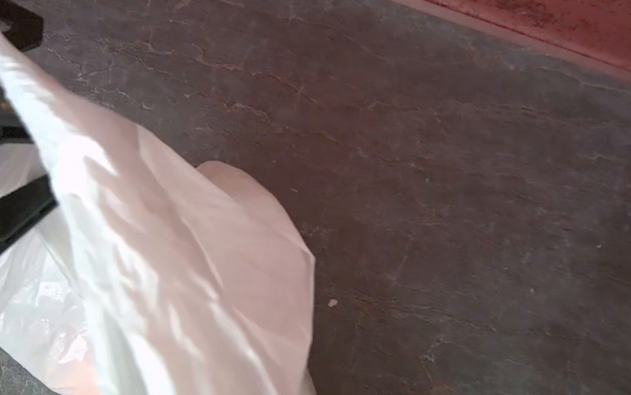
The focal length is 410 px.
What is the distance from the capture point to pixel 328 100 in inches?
16.27

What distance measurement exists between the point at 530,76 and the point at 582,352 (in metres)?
0.225

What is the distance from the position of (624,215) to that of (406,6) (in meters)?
0.256

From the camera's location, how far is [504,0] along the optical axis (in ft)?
1.460

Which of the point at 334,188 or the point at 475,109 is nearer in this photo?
the point at 334,188

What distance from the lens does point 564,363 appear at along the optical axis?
13.38 inches

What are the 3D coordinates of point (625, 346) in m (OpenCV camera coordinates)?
(0.219, 0.104, 0.348)

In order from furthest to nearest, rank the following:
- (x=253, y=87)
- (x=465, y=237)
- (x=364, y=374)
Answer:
1. (x=253, y=87)
2. (x=465, y=237)
3. (x=364, y=374)

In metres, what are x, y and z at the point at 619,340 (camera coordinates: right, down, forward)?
(0.216, 0.100, 0.349)

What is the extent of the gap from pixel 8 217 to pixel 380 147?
319mm

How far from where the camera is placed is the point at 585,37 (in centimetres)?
44.3

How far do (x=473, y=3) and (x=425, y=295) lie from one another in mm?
275

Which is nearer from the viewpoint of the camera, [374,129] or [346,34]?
[374,129]

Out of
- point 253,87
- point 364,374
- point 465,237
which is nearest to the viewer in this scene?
point 364,374

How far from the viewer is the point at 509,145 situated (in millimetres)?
404

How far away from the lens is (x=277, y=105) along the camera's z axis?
40.9 cm

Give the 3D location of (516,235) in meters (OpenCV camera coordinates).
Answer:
(0.157, 0.031, 0.375)

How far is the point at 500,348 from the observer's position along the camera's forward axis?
1.118 ft

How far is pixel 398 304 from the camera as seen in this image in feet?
1.138

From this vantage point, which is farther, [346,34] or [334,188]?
[346,34]

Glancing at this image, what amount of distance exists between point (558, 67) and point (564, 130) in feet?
0.195

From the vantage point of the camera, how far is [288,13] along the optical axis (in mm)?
448

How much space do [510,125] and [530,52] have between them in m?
0.075
